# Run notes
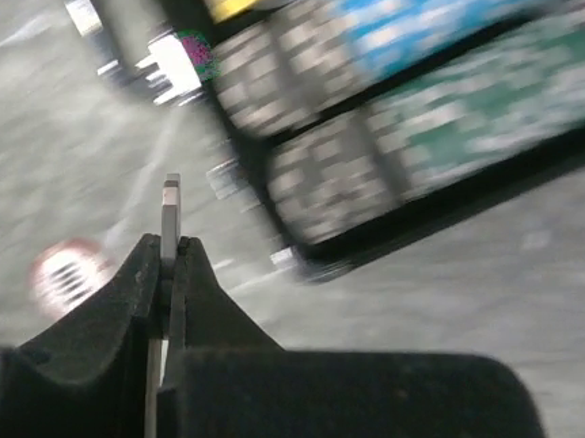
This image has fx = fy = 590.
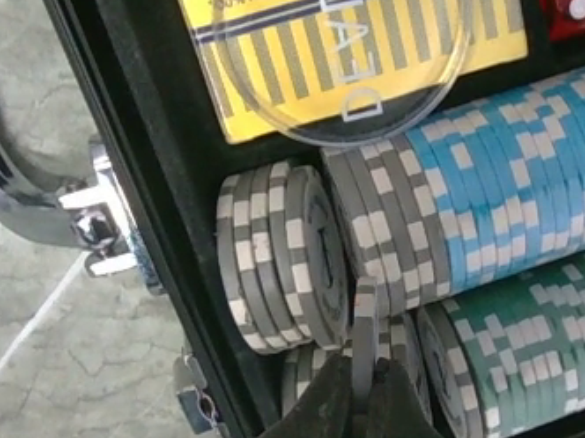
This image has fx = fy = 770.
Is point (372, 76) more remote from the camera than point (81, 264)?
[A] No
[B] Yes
[A] No
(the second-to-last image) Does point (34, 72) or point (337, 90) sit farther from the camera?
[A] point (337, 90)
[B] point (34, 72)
[B] point (34, 72)
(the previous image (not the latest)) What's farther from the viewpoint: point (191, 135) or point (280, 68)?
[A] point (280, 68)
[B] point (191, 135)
[B] point (191, 135)
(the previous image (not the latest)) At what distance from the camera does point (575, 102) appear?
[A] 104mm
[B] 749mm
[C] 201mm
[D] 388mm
[C] 201mm
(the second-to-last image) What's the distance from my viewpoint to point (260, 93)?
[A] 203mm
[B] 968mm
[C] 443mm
[A] 203mm
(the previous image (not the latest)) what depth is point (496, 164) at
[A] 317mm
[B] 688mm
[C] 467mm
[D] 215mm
[D] 215mm
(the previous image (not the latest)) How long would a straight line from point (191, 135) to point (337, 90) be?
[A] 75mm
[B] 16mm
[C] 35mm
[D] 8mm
[A] 75mm
